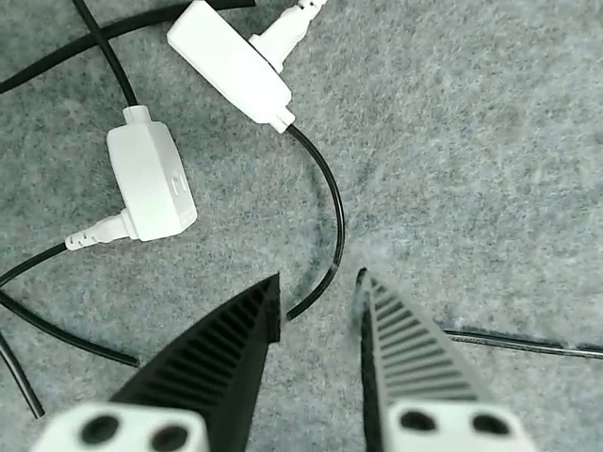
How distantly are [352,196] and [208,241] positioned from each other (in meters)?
0.073

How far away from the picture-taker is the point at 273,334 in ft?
0.409

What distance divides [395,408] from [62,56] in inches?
7.49

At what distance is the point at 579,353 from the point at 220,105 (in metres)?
0.204

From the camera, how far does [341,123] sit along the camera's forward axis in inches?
7.30

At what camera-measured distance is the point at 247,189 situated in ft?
0.650

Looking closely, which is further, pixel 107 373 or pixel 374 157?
pixel 107 373

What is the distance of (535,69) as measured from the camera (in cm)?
17.2

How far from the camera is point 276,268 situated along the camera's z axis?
0.682 feet

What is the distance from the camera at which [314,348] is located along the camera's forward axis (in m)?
0.218

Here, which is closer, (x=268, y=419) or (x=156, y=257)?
(x=156, y=257)

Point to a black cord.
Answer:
(340, 218)

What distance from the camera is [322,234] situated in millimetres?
201

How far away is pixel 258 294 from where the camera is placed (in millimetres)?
123

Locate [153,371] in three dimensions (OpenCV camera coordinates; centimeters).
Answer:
(-3.1, 3.0, 8.9)

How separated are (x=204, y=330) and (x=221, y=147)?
109 millimetres

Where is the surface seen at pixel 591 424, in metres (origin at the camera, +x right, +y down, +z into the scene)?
(0.147, 0.100, 0.214)
